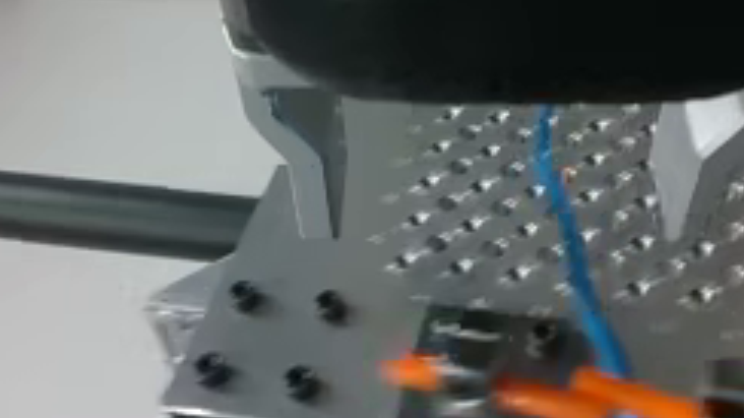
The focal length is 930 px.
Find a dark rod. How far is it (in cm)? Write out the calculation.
Pixel: (117, 218)
Edges: (10, 237), (16, 176)
Size in pixels = √((16 - 10)² + (237 - 176)²) = 61 px
True size ≈ 2.6 cm
Depth = focal length · true size / size in pixels = 930 · 2.6 / 61 = 39.6 cm
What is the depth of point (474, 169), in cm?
35.6
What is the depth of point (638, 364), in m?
0.29
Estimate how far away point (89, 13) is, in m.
1.71
